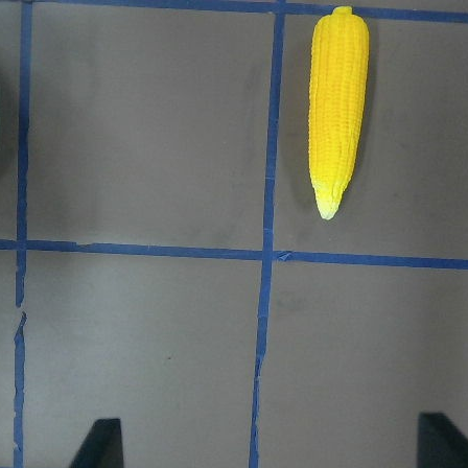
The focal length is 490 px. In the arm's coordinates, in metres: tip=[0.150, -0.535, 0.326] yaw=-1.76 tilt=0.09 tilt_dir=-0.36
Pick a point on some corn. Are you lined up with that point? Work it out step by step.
Corn: pixel (338, 72)
Spot straight below the gripper: (241, 304)
Gap right in the image ≈ 0.087 m
Gap up in the image ≈ 0.208 m
Image right, in the arm's axes = (cos(yaw), sin(yaw)) = (cos(-1.76), sin(-1.76)) = (-0.188, -0.982)
Image up, in the arm's axes = (-sin(yaw), cos(yaw)) = (0.982, -0.188)
Move = gap right × image right + gap up × image up = 0.087 × (-0.188, -0.982) + 0.208 × (0.982, -0.188) = (0.188, -0.125) m
Target = tip + move = (0.150, -0.535) + (0.188, -0.125) = (0.338, -0.660) m
Distance to move = √(0.188² + (-0.125)²) = 0.226 m
Lined up (within 0.02 m)? 0.226 ≥ 0.02, so no
